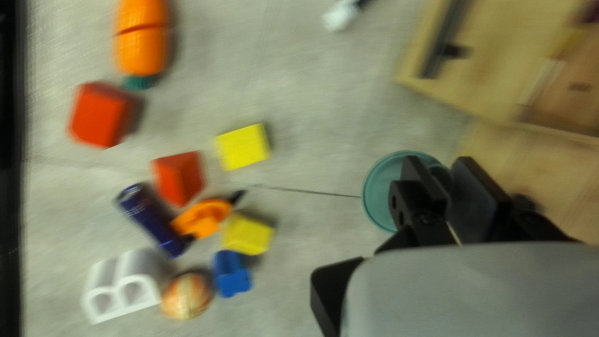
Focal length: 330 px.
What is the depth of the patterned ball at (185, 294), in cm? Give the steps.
Actual span: about 4.8 cm
Edges: (178, 276), (194, 317)
Apparent span = sqrt((194 - 178)^2 + (317 - 276)^2) = 44 px
Depth = focal length * actual span / apparent span = 330 * 4.8 / 44 = 36.0 cm
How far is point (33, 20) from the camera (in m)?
0.243
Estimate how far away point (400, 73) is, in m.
0.355
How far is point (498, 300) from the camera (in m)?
0.067
